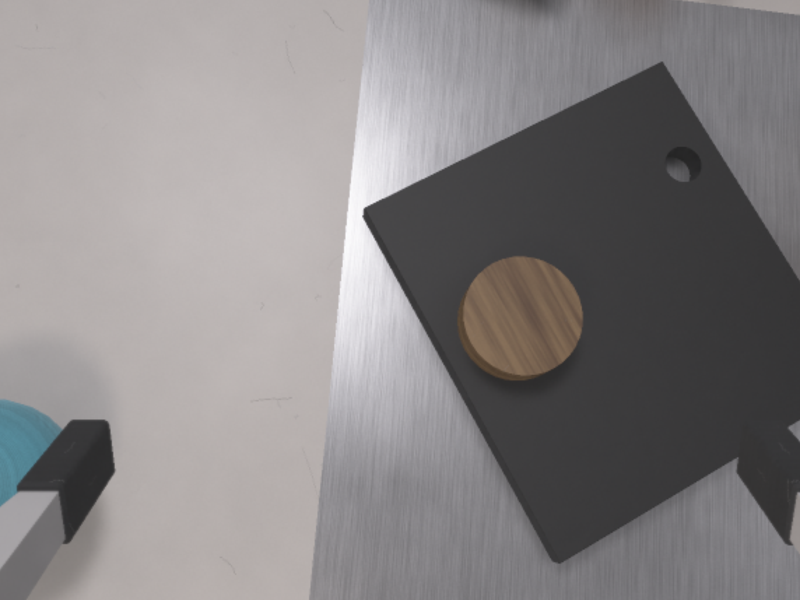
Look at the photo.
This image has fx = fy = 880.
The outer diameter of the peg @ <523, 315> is 0.050 meters.
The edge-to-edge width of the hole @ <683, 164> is 0.017 meters.
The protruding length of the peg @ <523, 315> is 0.017 meters.
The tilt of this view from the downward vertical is 13 deg.
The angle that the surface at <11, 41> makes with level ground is 0 deg.
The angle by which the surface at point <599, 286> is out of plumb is 90 deg.
